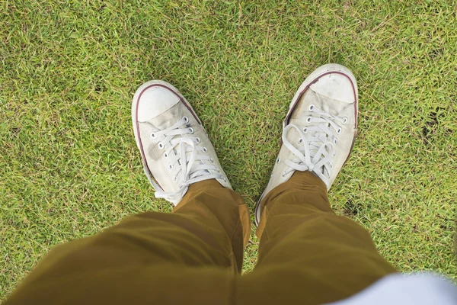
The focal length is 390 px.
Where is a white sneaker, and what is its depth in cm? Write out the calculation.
Location: (317, 127)
Edge pixels: (257, 223), (346, 68)
Span in the image = √((346 - 257)² + (223 - 68)²) = 179 px
Actual span ≈ 28.5 cm
Depth = focal length × actual span / span in the image = 390 × 28.5 / 179 = 62.1 cm
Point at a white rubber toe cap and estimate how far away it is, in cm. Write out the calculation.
Location: (335, 88)
Edge pixels: (312, 84), (353, 93)
Span in the image = √((353 - 312)² + (93 - 84)²) = 42 px
Actual span ≈ 6.6 cm
Depth = focal length × actual span / span in the image = 390 × 6.6 / 42 = 61.3 cm
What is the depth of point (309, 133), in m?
0.623
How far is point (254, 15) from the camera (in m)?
0.596
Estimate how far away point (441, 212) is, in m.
0.626
